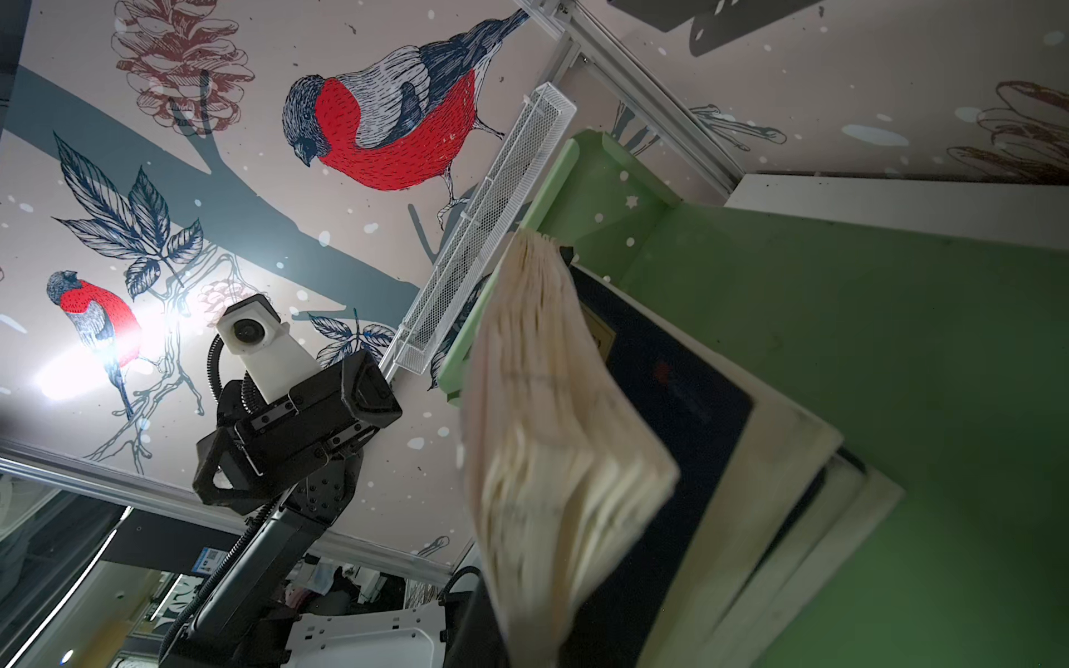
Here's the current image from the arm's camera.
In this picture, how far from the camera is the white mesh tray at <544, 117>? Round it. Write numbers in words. fifty-seven centimetres
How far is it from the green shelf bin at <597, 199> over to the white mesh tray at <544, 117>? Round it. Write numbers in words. thirty-eight centimetres
